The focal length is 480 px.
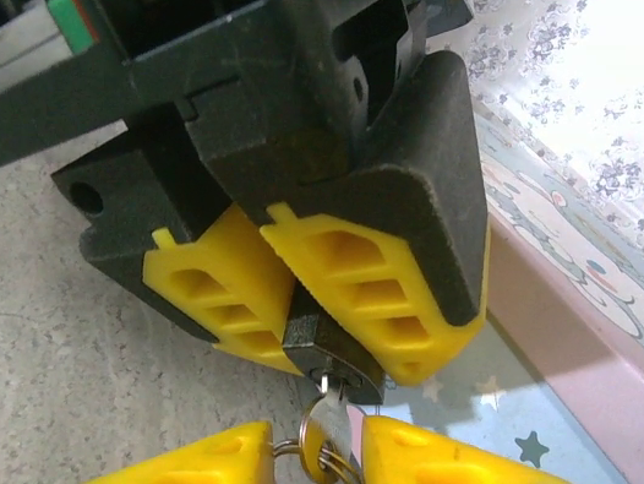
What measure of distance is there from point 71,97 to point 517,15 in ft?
2.265

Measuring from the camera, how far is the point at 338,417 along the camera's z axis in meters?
0.098

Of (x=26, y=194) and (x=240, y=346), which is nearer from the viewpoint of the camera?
(x=240, y=346)

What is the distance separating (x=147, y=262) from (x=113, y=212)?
0.035ft

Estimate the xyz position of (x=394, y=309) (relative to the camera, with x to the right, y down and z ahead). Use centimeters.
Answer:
(1.2, 1.2, 8.2)

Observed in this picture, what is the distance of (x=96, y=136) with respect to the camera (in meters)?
0.200

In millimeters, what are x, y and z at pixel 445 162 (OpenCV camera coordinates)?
(17, -11, 67)

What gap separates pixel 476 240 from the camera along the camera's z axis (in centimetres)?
8.3

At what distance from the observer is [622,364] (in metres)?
0.087

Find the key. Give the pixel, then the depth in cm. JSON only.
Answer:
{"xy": [316, 438], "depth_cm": 9.2}

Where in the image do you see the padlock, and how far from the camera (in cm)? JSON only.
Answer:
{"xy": [337, 362], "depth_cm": 9.4}

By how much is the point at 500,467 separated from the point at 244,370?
102 millimetres

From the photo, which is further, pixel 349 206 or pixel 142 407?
pixel 142 407

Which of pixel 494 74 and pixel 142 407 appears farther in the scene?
pixel 494 74

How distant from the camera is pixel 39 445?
0.364 ft

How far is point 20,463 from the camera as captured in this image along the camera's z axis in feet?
0.348

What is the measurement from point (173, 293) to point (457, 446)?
5.7cm

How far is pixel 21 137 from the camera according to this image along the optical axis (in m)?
0.067

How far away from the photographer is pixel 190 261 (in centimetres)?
8.0
